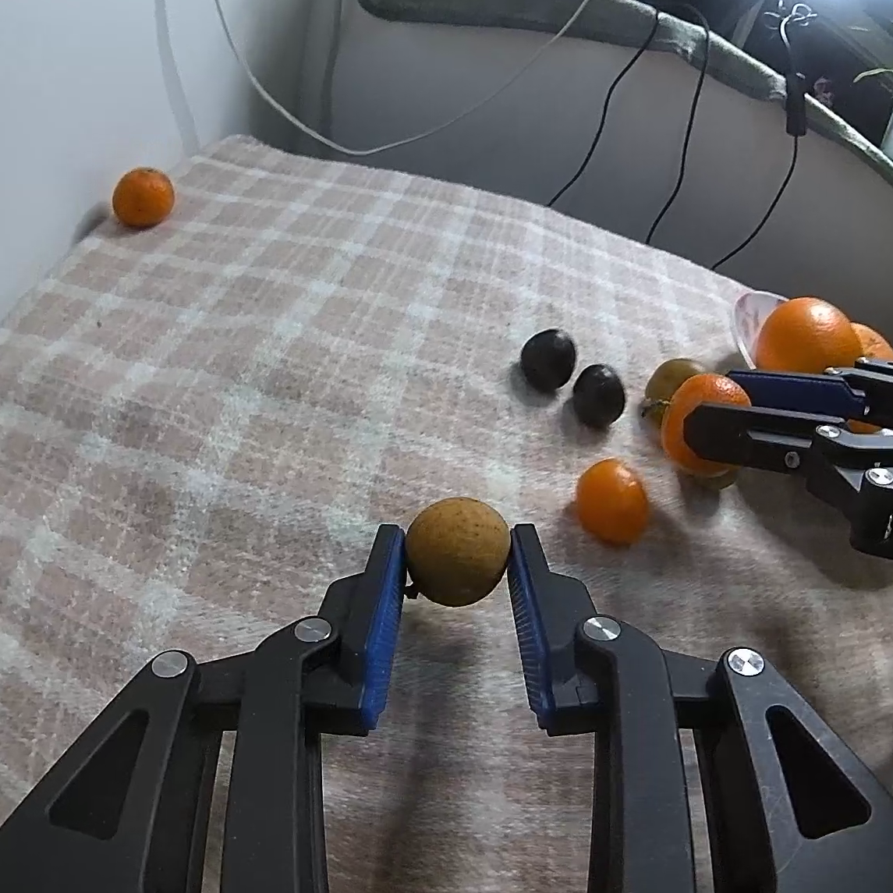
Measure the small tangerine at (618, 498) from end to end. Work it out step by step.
Real size ≈ 2.5 cm
Endpoints: (585, 532), (639, 478)
Apparent size = sqrt((639 - 585)^2 + (532 - 478)^2) = 76 px
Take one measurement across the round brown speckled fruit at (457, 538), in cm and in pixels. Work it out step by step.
Real size ≈ 2.7 cm
Endpoints: (445, 606), (465, 497)
Apparent size = sqrt((465 - 445)^2 + (606 - 497)^2) = 111 px
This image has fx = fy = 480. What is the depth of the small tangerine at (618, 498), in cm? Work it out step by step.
Distance from the camera = focal length * real size / apparent size = 480 * 2.5 / 76 = 15.8 cm
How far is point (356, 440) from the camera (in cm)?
16.2
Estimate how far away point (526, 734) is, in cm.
11.0
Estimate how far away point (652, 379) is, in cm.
20.5
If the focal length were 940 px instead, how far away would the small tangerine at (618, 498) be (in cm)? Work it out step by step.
Distance from the camera = focal length * real size / apparent size = 940 * 2.5 / 76 = 30.9 cm
